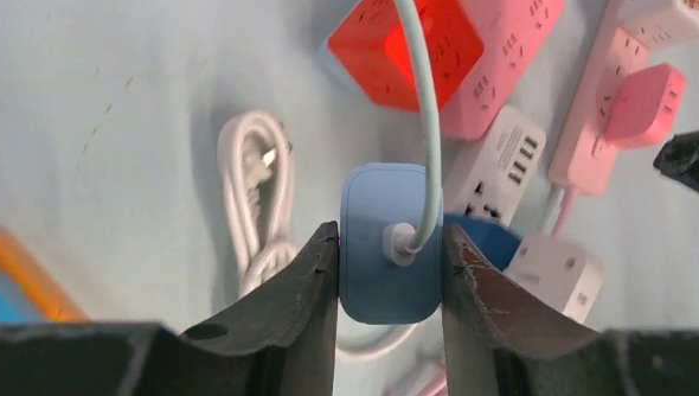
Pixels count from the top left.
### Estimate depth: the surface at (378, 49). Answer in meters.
0.273

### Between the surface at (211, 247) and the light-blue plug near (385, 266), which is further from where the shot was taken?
surface at (211, 247)

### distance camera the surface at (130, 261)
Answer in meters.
0.320

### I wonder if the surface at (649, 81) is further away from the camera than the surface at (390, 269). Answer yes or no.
Yes.

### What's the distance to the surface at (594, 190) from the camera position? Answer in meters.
0.403

